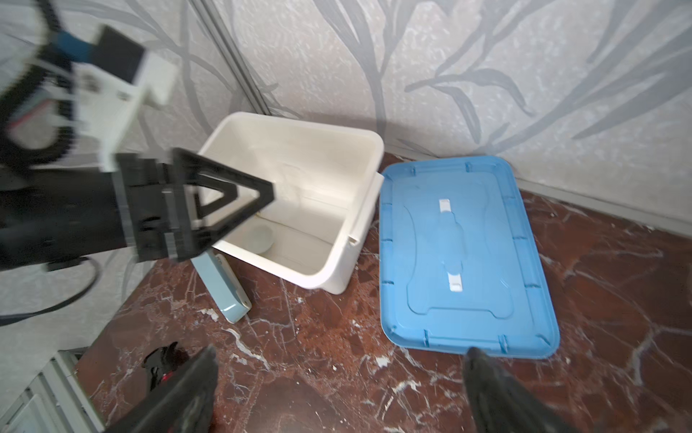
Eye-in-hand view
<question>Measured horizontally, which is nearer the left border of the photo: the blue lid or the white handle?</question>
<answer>the white handle</answer>
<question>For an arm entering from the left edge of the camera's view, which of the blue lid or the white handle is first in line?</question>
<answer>the white handle</answer>
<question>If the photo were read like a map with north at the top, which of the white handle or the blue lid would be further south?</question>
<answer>the blue lid</answer>
